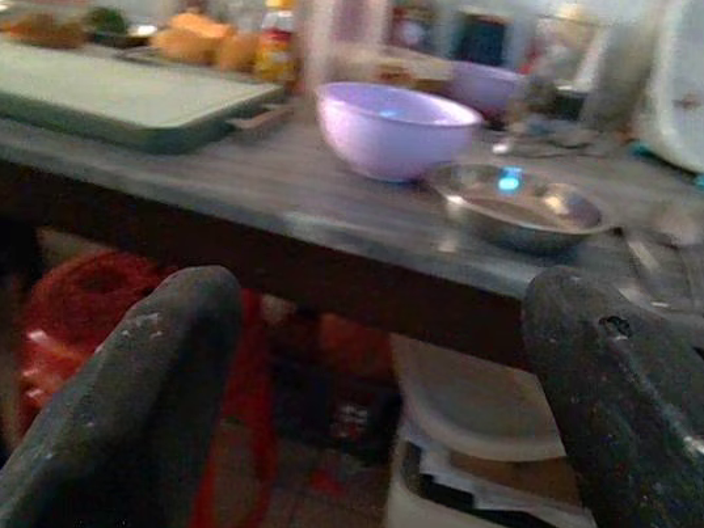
lens-to-spot at 408,45 distance (centimetres):
90
the spot at 664,219 camera range (centimetres):
46
closer: the spot at 494,147 or the spot at 173,3:
spot at 494,147
range to the spot at 0,112 (centimetres):
45
line length the spot at 0,112 to the spot at 91,146 (centimetres):
9
depth to the spot at 464,170 (centimetres):
46
